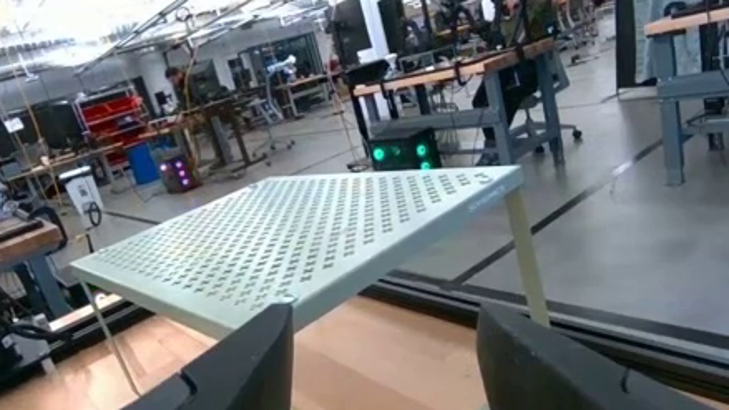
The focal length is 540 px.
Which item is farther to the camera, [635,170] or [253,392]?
[635,170]

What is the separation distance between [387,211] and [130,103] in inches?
186.44

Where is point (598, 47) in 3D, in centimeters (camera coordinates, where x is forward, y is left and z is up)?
(564.9, -236.8, 159.2)

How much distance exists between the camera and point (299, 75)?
4919 millimetres

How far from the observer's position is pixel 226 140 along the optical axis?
15.648 feet

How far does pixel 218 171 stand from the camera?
470.8cm

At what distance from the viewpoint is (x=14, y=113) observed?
418.9 centimetres

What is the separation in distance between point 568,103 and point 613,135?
130.9 centimetres

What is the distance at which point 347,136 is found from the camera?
4560 millimetres

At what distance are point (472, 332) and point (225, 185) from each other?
4.07 meters

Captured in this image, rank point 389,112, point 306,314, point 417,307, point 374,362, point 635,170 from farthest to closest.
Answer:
1. point 389,112
2. point 635,170
3. point 417,307
4. point 374,362
5. point 306,314

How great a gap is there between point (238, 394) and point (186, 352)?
567 mm

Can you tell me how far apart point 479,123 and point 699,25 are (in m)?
1.24

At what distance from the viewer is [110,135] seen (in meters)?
4.53

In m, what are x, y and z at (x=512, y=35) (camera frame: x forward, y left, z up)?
(3.466, -0.918, 1.053)

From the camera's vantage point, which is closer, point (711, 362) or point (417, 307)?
point (711, 362)

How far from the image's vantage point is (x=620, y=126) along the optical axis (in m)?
4.27

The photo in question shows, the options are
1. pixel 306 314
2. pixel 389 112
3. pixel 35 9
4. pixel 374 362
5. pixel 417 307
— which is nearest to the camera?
pixel 306 314

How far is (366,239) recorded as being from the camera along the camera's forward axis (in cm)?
31.1

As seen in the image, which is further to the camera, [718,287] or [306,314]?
[718,287]

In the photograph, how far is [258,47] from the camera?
4.77m

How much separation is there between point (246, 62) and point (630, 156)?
3.15 metres

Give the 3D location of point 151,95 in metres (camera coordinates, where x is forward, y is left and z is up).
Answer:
(4.604, 1.831, 0.938)
